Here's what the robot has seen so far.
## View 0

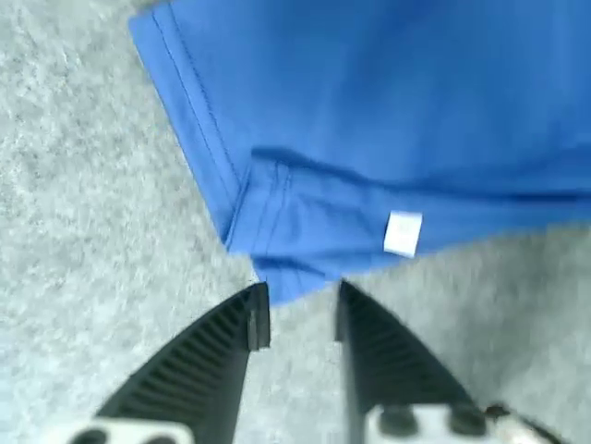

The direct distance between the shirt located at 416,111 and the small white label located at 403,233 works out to 5.6 centimeters.
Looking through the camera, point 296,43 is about 15.8 centimeters away.
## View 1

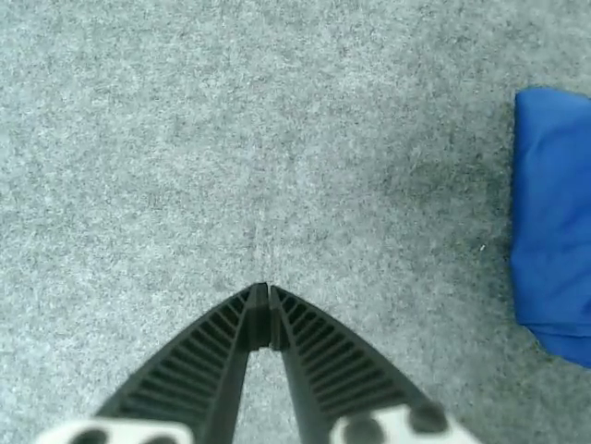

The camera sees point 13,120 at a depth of 23.9 centimeters.
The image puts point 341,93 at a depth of 23.1 centimeters.
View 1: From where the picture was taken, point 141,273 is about 24.7 centimeters away.
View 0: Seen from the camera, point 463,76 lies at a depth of 17.0 centimeters.
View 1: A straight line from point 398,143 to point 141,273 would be 16.5 centimeters long.
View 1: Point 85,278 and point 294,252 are 12.4 centimeters apart.
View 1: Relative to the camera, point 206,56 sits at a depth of 23.2 centimeters.
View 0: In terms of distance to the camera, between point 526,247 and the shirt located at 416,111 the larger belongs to point 526,247.
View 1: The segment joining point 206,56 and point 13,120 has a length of 11.6 centimeters.
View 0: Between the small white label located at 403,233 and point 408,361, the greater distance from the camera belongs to the small white label located at 403,233.
